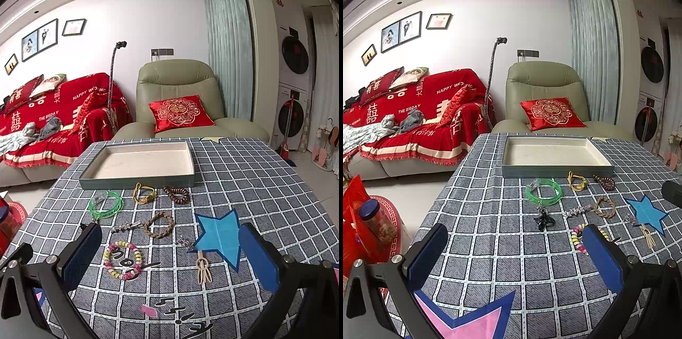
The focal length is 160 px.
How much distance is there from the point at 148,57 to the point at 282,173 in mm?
1831

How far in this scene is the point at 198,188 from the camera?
0.372m

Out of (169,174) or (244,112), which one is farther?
(244,112)

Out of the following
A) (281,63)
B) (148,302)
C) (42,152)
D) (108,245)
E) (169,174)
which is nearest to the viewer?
(148,302)

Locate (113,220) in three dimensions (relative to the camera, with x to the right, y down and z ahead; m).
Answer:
(-0.111, 0.101, 0.296)

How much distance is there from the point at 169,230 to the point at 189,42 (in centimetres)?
203.2

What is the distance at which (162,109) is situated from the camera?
3.773ft

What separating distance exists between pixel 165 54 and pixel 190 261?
1.994m

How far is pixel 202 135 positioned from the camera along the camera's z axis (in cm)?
91.8

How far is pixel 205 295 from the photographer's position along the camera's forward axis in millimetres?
167

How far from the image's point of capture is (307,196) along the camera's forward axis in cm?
30.5

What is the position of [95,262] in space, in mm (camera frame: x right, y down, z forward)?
(-123, 151, 214)

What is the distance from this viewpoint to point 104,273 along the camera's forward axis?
0.198 meters

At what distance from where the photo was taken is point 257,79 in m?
1.039

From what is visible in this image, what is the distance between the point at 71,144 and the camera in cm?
104.9

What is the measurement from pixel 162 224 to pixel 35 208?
13.66 inches

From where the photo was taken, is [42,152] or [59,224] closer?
[59,224]

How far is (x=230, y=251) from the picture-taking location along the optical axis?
0.227m

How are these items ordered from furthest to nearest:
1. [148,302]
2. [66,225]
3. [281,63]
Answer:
1. [281,63]
2. [66,225]
3. [148,302]

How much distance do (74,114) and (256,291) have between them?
1.883m

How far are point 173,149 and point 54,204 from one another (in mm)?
408

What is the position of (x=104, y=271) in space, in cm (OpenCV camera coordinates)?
(-10.2, 15.7, 20.2)

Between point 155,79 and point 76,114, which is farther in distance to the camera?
point 76,114
